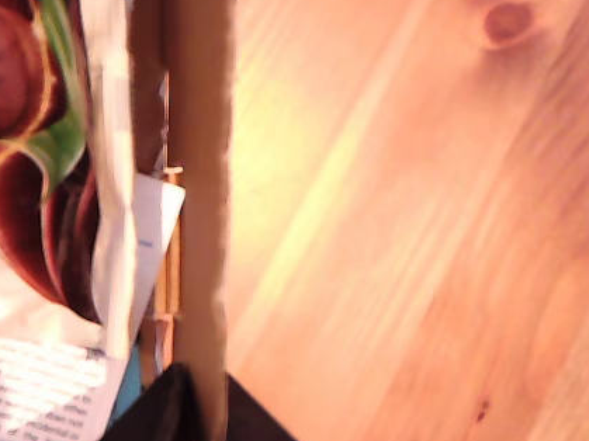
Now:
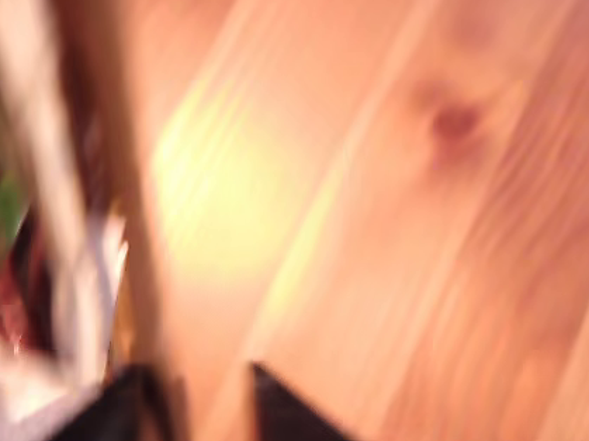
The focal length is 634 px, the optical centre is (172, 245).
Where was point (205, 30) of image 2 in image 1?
out of view
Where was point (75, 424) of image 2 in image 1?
on the gripper
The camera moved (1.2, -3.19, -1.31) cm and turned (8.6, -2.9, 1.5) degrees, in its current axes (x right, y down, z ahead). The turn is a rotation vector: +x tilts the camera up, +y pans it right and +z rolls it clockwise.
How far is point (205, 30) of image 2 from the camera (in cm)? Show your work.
Match in image 1: out of view, so can't triangulate
Estimated depth ≈ 18.2 cm
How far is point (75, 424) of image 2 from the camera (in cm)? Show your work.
Match in image 1: it moves with the camera, so can't triangulate
Estimated depth ≈ 10.4 cm
